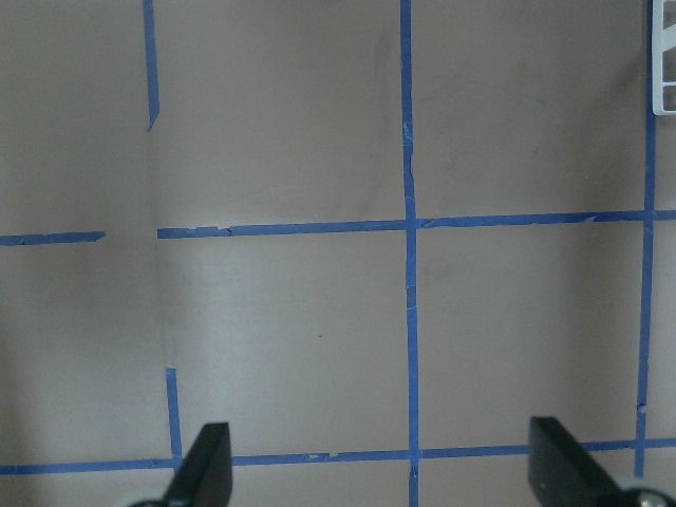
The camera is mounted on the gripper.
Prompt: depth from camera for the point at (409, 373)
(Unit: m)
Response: 0.503 m

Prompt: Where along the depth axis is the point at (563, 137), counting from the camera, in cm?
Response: 47.9 cm

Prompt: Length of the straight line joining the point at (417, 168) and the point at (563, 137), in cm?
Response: 14.5 cm

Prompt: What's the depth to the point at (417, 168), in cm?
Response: 48.1 cm

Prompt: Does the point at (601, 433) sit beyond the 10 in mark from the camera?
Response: yes

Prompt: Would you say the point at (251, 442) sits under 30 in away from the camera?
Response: yes

